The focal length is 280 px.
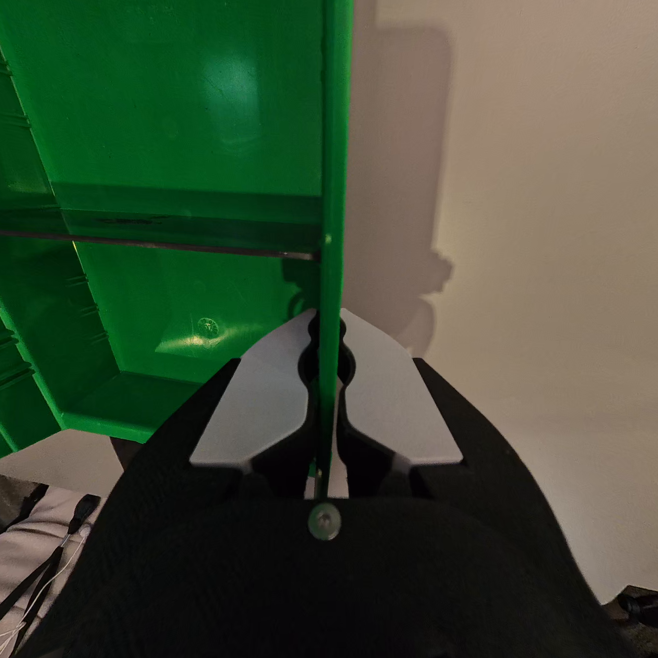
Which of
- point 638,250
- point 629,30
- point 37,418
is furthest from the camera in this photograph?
point 37,418

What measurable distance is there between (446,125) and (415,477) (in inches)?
5.80

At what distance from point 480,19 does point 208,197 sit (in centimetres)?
14.4

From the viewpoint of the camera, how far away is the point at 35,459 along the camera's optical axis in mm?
345

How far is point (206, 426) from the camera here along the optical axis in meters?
0.072

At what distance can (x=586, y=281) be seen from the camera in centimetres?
14.5

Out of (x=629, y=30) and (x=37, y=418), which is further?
(x=37, y=418)

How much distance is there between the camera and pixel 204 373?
21.0cm

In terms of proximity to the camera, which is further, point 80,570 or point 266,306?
point 266,306

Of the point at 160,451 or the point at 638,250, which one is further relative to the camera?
the point at 638,250

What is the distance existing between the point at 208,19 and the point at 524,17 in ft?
0.431

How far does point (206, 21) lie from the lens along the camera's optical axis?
0.400 ft

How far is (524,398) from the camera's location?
182 mm

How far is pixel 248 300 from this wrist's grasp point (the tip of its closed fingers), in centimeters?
6.2

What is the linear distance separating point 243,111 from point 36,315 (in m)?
0.178

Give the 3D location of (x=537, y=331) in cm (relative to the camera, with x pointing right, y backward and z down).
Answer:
(12.2, -16.1, 0.1)

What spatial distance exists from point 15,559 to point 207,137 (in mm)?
600

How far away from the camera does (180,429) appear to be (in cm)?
7.2

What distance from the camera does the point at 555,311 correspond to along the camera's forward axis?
0.506ft

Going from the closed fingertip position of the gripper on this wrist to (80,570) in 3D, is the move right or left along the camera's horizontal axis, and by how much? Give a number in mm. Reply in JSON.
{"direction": "left", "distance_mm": 42}

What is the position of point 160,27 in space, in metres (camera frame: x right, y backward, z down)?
(-0.077, -0.126, -0.138)

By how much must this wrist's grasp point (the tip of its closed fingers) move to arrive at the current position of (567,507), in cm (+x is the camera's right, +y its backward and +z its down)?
(18.7, -7.1, 14.6)

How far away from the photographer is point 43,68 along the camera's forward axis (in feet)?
0.467

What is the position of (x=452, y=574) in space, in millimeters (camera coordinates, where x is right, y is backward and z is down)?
(20, -44, 39)

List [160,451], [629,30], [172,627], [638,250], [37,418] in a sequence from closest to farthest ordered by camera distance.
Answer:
[172,627] → [160,451] → [629,30] → [638,250] → [37,418]

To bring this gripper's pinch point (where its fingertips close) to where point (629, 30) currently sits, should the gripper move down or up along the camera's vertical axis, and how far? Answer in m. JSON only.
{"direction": "up", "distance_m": 0.106}

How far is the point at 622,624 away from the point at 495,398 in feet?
7.061
